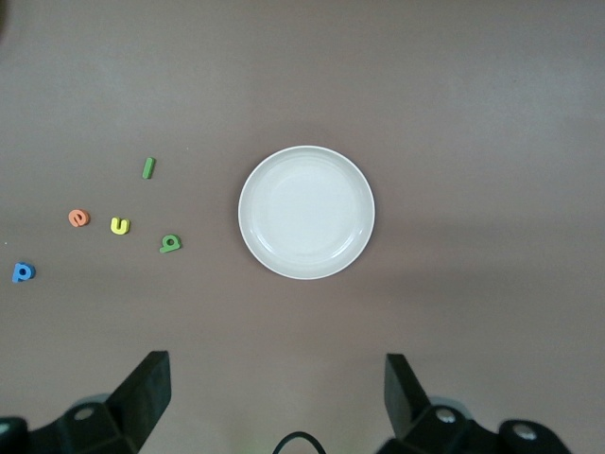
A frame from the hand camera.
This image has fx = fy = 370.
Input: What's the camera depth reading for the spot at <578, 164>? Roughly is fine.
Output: ~0.55 m
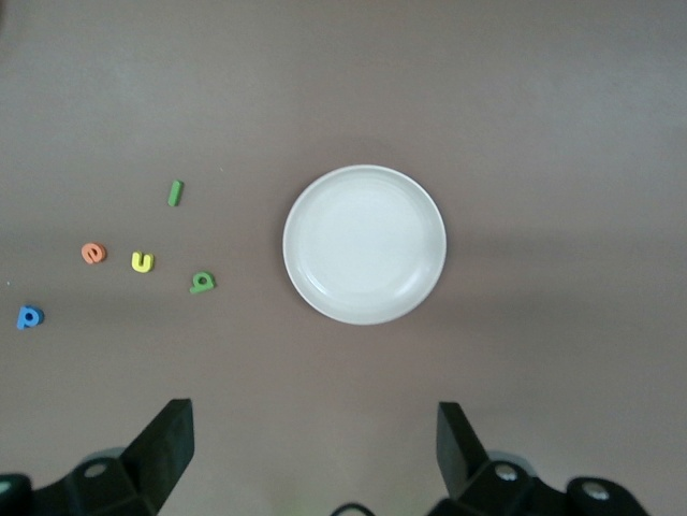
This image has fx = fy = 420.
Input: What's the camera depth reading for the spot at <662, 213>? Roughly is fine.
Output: ~0.53 m
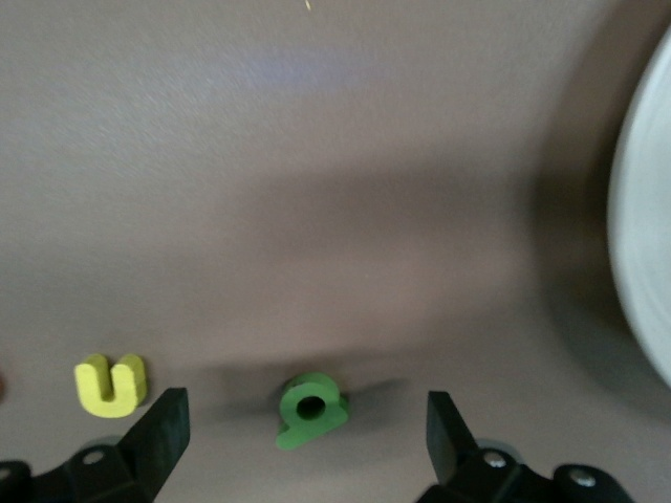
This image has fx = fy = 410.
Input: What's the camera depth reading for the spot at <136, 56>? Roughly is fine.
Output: ~0.14 m
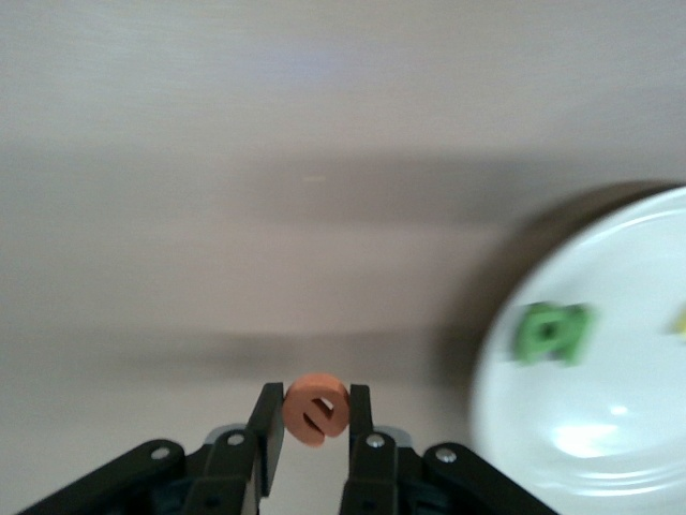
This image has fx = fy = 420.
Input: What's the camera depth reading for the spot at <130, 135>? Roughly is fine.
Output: ~0.17 m
